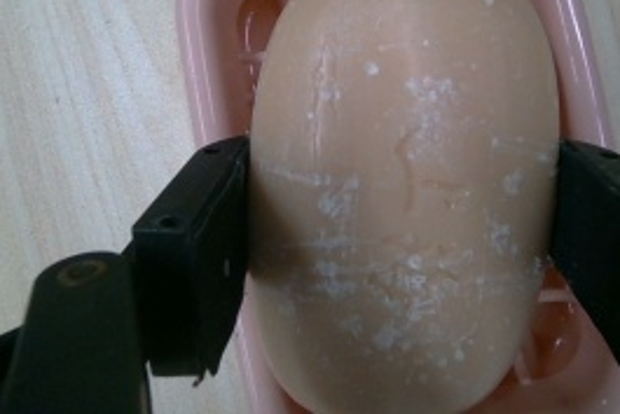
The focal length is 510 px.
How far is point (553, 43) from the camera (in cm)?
11.1
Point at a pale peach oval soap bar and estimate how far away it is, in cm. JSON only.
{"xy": [405, 132], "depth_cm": 7.3}
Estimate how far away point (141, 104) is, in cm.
14.1
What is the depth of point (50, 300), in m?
0.058
